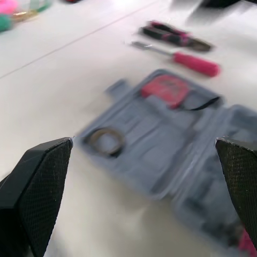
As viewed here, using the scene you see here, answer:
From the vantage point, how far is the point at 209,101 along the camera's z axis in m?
0.316

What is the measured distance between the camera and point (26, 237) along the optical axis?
0.199 ft

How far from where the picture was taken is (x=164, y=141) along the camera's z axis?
0.270m

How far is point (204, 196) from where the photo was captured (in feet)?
0.742

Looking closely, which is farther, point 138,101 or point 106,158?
point 138,101

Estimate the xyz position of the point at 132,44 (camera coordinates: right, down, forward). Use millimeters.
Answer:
(9, -173, 433)

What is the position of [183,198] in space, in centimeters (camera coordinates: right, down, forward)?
(5.5, 7.0, 21.2)

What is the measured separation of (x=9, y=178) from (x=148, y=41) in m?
0.441

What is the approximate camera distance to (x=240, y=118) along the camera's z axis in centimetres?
30.2

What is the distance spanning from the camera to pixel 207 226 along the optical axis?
20.8 cm

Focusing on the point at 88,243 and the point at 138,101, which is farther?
the point at 138,101

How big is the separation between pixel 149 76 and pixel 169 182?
18.1 centimetres

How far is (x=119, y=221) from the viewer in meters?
0.209

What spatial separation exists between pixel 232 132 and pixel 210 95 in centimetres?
7.0

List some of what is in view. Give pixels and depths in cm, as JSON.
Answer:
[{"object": "pliers", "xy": [176, 36], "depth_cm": 43.7}]

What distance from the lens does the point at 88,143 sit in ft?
0.825

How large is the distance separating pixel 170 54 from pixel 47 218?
39.6cm

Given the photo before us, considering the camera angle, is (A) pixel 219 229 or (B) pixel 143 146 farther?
(B) pixel 143 146
